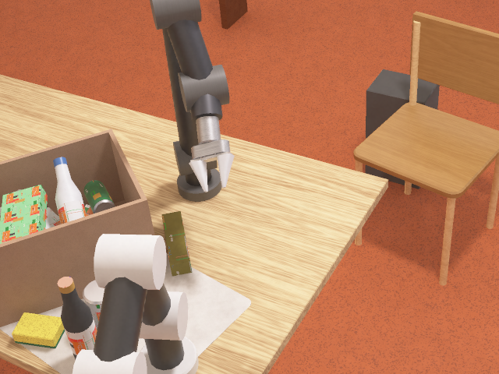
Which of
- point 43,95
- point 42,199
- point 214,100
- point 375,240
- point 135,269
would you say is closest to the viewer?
point 135,269

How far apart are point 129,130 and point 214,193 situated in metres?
0.42

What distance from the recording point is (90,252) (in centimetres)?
176.2

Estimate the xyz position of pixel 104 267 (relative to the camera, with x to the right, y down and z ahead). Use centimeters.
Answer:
(-24.3, 13.5, 134.2)

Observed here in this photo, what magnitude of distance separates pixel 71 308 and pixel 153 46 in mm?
3224

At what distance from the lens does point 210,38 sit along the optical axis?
4634 mm

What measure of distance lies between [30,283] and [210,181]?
54.1 cm

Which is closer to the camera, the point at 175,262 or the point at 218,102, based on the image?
the point at 218,102

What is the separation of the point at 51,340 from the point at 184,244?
1.232ft

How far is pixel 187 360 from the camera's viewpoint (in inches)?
64.14

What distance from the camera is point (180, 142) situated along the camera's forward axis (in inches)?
78.00

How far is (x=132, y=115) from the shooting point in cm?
239.4

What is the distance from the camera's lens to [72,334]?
1608 millimetres

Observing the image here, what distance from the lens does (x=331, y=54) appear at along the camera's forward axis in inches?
172.63

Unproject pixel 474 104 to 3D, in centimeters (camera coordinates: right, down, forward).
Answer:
(109.6, -40.5, 392.1)

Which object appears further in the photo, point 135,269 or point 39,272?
point 39,272

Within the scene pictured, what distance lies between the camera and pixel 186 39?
168.4 cm
